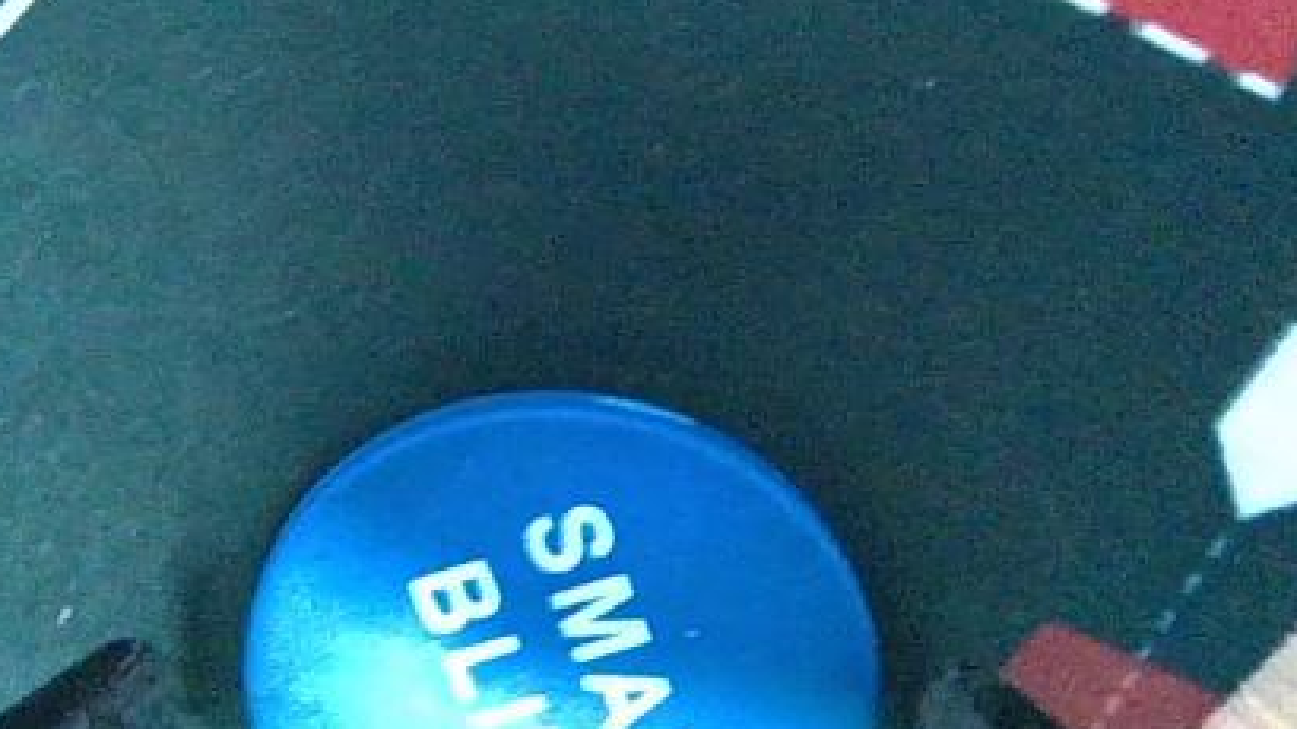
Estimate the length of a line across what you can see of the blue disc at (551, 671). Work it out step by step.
True size ~ 4.8 cm
Edges: (245, 671), (879, 671)
Size in pixels = 879 - 245 = 634 px
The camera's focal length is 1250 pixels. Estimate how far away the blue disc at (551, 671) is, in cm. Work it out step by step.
Depth = focal length * true size / size in pixels = 1250 * 4.8 / 634 = 9.5 cm
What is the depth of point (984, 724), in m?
0.080
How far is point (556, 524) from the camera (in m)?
0.091
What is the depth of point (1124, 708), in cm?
9.7
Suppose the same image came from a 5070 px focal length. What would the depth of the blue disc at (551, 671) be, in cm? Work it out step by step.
Depth = focal length * true size / size in pixels = 5070 * 4.8 / 634 = 38.4 cm
